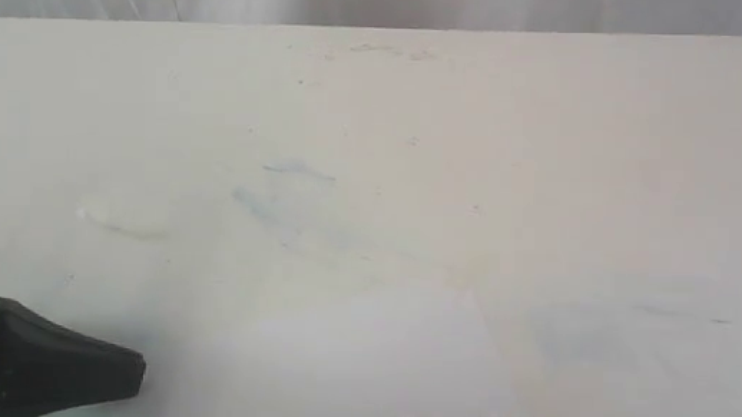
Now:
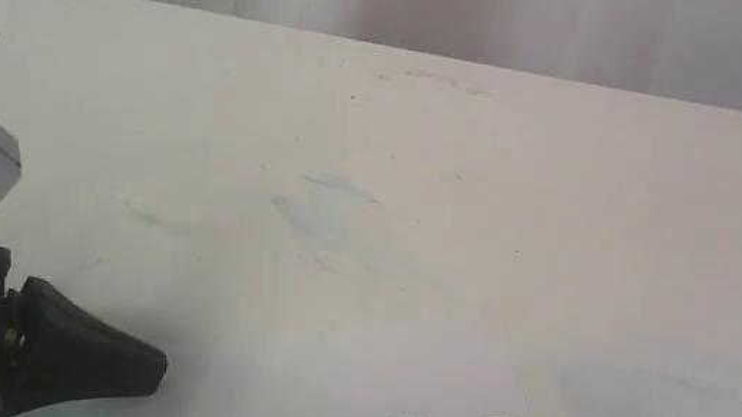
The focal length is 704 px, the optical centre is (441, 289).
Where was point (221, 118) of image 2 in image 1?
[174, 121]
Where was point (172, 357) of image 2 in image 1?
[150, 357]
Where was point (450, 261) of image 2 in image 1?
[412, 227]
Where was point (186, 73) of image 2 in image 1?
[135, 82]
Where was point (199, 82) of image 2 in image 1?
[149, 89]
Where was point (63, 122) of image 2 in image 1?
[22, 148]
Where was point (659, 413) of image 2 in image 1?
[629, 343]
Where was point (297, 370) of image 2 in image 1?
[273, 352]
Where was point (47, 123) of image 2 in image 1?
[7, 152]
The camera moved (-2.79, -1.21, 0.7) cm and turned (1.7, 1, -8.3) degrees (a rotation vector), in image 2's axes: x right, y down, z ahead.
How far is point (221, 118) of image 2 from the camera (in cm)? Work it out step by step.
Match in image 1: (174, 121)
Lens distortion: small
With the camera's turn undone = (174, 121) rotated by (-1.7, -1, 8.3) degrees = (188, 104)
Parallax in x = 188 − 221 = -33 px
Pixels from centre = 188 − 441 = -253 px
Depth = (focal length × move right − pixels from centre × move ahead) / parallax = (704 × (-2.79) − (-253) × 0.7) / (-33) = (-1964.16 − (-177.1)) / (-33) = -1787.06 / (-33) = 54.2 cm
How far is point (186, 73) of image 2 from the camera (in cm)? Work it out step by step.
Match in image 1: (135, 82)
Lens distortion: small
With the camera's turn undone = (135, 82) rotated by (-1.7, -1, 8.3) degrees = (155, 60)
Parallax in x = 155 − 186 = -31 px
Pixels from centre = 155 − 441 = -286 px
Depth = (focal length × move right − pixels from centre × move ahead) / parallax = (704 × (-2.79) − (-286) × 0.7) / (-31) = (-1964.16 − (-200.2)) / (-31) = -1763.96 / (-31) = 56.9 cm
